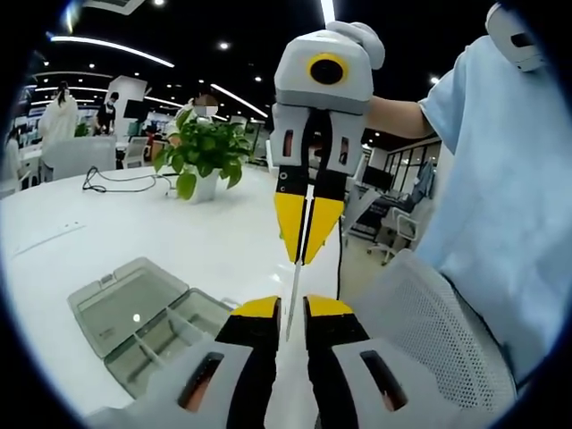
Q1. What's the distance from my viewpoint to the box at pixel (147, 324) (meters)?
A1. 0.127 m.

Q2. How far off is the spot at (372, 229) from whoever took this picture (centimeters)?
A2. 288.4 cm.

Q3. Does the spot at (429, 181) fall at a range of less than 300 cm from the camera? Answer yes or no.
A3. Yes.

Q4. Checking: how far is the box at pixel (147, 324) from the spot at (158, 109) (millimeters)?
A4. 6228 mm.

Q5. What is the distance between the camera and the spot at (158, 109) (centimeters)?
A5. 393.0 cm.

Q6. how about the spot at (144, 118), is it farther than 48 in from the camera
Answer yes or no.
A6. Yes.

